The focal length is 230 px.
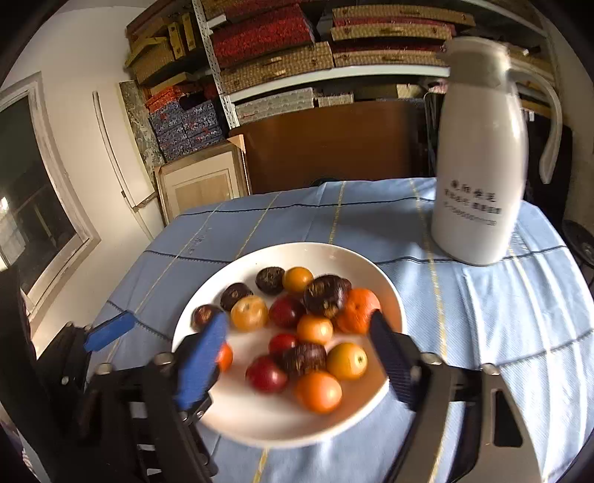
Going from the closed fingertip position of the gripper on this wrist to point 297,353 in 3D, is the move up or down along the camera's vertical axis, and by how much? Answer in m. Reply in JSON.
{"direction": "down", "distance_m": 0.045}

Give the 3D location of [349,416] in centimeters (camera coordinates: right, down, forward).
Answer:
(3.9, 12.4, 13.9)

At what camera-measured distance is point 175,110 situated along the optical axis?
1.03 meters

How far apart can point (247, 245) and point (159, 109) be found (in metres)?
1.34

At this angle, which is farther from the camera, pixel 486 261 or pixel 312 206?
pixel 312 206

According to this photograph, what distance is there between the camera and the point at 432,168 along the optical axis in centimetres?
83.6

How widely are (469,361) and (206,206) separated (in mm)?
653

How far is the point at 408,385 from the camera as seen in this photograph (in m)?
0.07

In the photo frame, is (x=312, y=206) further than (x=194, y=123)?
No

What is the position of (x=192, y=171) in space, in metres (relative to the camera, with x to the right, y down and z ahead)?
(-0.590, -0.454, 1.115)

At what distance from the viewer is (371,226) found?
0.37 metres

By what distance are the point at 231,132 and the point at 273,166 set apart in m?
0.29

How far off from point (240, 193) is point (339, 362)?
1061 mm

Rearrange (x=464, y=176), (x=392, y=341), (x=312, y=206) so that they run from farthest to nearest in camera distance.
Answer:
(x=312, y=206) → (x=464, y=176) → (x=392, y=341)

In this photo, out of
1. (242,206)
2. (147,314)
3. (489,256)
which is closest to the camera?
(489,256)

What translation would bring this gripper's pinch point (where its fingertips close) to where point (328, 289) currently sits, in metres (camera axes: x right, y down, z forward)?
(0.026, -0.003, 0.078)

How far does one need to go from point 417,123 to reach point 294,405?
106.5 cm

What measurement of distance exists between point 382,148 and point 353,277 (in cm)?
85.8

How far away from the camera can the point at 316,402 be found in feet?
0.51

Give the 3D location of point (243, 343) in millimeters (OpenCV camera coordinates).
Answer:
(-64, 104, 246)

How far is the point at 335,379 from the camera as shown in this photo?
6.73 inches

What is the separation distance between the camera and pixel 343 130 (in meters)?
0.90

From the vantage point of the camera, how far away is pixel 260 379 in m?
0.17

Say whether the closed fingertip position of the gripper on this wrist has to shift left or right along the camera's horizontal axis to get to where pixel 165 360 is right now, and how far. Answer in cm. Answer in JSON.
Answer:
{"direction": "left", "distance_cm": 5.3}

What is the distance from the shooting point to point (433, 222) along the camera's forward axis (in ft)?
1.02

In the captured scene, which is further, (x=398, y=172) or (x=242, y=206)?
(x=398, y=172)

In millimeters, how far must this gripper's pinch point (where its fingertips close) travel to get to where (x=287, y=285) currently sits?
137
